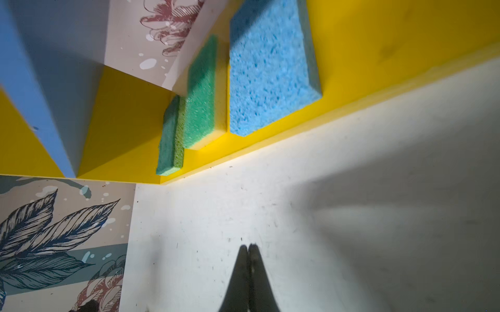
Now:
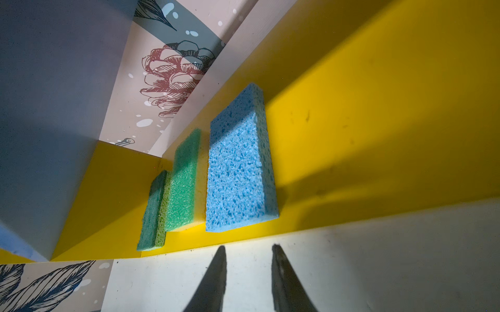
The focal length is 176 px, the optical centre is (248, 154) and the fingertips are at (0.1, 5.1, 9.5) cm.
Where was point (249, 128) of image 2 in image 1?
out of view
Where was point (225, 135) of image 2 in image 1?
[250, 24]
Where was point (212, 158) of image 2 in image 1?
[234, 58]
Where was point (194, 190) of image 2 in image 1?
[214, 100]
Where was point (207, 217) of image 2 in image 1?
[232, 119]
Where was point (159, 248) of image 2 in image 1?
[178, 170]
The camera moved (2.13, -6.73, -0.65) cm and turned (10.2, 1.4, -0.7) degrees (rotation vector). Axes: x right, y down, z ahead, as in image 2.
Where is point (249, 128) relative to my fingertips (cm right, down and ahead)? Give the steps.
Match in image 1: out of view, so can't triangulate
Estimated depth ≈ 15.2 cm
Right of the camera = (x - centre x) * depth / focal length = (249 - 248) * 15.2 / 176 = 0.1 cm
Down from the camera = (y - centre y) * depth / focal length = (128 - 154) * 15.2 / 176 = -2.2 cm
Offset = (right, down, depth) - fingertips = (0.1, -2.2, 15.2) - (0.1, 5.1, 9.5) = (0.0, -7.3, 5.7) cm
Is that point where the fingertips would close? no
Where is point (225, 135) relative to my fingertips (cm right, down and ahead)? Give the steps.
Match in image 1: (250, 24)
Lens distortion: small, but non-square pixels can throw off triangulation
Estimated depth ≈ 17.8 cm
Right of the camera = (x - centre x) * depth / focal length = (225 - 248) * 17.8 / 176 = -2.3 cm
Down from the camera = (y - centre y) * depth / focal length = (135 - 154) * 17.8 / 176 = -1.9 cm
Offset = (right, down, depth) - fingertips = (-2.3, -1.9, 17.8) - (0.1, 5.1, 9.5) = (-2.4, -7.0, 8.3) cm
Is that point where the fingertips would close? no
